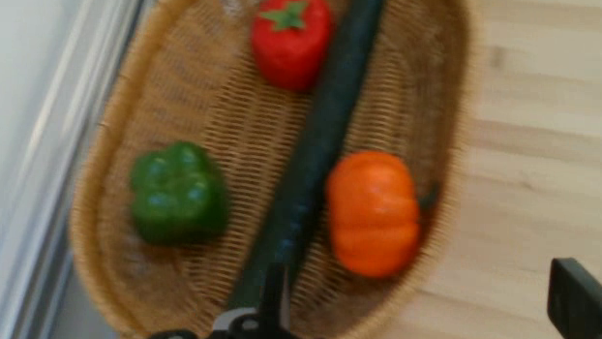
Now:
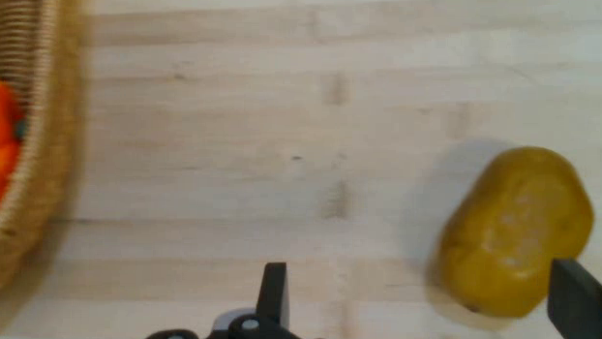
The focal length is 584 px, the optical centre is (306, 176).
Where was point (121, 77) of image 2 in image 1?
[471, 173]
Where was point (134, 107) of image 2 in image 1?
[481, 203]
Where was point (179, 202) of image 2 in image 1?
[517, 299]
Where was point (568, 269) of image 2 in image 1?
on the gripper
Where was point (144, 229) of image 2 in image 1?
[481, 314]
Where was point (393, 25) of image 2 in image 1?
out of view
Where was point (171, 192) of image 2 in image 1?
[510, 287]
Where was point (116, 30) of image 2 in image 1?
[471, 132]
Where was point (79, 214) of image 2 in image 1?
[422, 285]
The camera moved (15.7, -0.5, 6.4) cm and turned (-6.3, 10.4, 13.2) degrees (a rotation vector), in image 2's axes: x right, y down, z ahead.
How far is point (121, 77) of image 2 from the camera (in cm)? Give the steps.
In image 1: (471, 173)
Lens distortion: small
Corrected for the turn = (471, 173) rotated by (6.3, -10.4, -13.2) degrees = (351, 85)
Disparity in x = 351 - 121 = 230 px
Pixels from centre = 351 - 306 = 45 px
Depth = (focal length * move right - pixels from centre * move ahead) / disparity = (584 * 15.7 - 45 * 6.4) / 230 = (9168.8 - 288) / 230 = 8880.8 / 230 = 38.6 cm
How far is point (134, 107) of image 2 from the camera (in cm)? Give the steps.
In image 1: (481, 203)
Lens distortion: small
Corrected for the turn = (481, 203) rotated by (6.3, -10.4, -13.2) degrees = (366, 112)
Disparity in x = 366 - 134 = 232 px
Pixels from centre = 366 - 306 = 60 px
Depth = (focal length * move right - pixels from centre * move ahead) / disparity = (584 * 15.7 - 60 * 6.4) / 232 = (9168.8 - 384) / 232 = 8784.8 / 232 = 37.9 cm
